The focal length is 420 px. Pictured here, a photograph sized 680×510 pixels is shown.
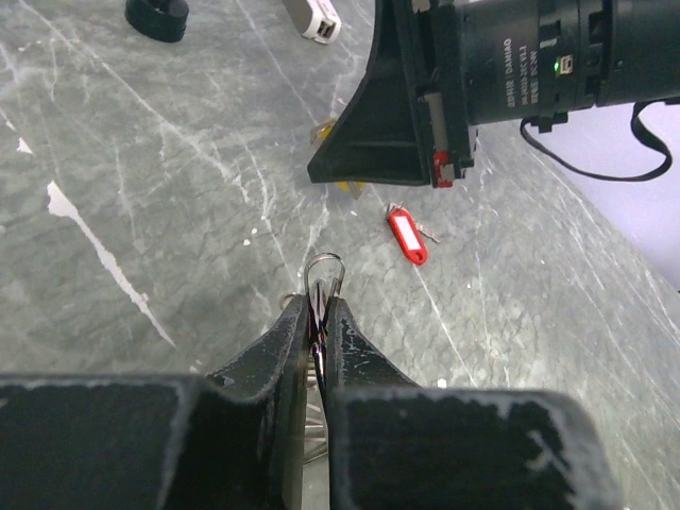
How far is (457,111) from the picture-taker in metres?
0.19

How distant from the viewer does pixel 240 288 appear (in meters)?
0.22

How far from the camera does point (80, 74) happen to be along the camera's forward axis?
245 mm

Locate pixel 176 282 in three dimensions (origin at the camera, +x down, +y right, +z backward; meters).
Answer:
(0.012, -0.080, -0.204)

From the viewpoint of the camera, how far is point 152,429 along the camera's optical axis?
32 millimetres

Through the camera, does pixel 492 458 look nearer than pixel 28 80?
Yes

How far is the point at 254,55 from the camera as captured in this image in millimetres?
354

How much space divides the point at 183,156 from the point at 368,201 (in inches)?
5.39

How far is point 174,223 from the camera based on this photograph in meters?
0.22

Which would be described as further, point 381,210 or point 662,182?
point 662,182

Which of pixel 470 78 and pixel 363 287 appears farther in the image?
pixel 363 287

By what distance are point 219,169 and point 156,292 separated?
0.317ft

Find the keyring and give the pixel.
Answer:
(324, 274)

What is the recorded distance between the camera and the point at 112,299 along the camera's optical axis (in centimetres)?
18.3

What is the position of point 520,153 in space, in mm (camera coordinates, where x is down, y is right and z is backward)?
(-140, 243, -556)

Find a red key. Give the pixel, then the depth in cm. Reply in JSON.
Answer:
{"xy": [407, 234], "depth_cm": 31.5}

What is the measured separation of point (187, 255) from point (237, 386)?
0.16 m

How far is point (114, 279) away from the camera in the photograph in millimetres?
188

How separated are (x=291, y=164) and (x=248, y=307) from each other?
0.12 m
